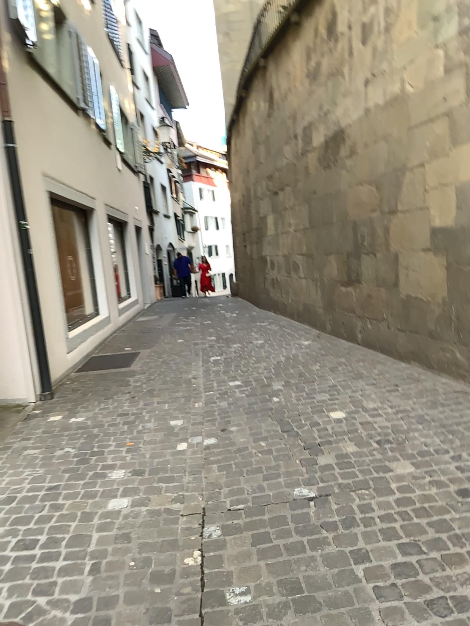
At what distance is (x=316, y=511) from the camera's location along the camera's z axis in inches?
92.2

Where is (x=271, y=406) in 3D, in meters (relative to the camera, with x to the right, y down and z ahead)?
(0.28, 0.73, 3.82)

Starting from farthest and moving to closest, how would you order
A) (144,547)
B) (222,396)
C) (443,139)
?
1. (222,396)
2. (443,139)
3. (144,547)

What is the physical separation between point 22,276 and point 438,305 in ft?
11.6

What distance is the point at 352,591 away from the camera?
1.83 meters

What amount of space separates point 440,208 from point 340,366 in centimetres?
153

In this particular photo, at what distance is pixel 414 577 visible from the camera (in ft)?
6.07

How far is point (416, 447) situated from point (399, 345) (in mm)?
1896

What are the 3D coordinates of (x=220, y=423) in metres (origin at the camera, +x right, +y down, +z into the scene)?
(-0.09, 0.82, 3.64)

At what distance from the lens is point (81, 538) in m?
2.34

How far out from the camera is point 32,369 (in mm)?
4629

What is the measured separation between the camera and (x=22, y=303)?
15.2ft

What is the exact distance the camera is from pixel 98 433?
365 centimetres

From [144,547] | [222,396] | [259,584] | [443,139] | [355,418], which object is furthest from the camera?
[222,396]

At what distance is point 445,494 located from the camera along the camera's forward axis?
2.34m

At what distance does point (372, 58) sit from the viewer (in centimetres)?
474

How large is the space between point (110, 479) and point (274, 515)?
1027 mm

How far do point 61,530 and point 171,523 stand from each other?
1.67 ft

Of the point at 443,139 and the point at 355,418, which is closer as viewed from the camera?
the point at 355,418

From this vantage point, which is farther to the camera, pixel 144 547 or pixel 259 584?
pixel 144 547

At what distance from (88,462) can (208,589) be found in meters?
1.45

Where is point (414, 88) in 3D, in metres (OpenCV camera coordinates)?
(1.41, -1.71, 4.10)
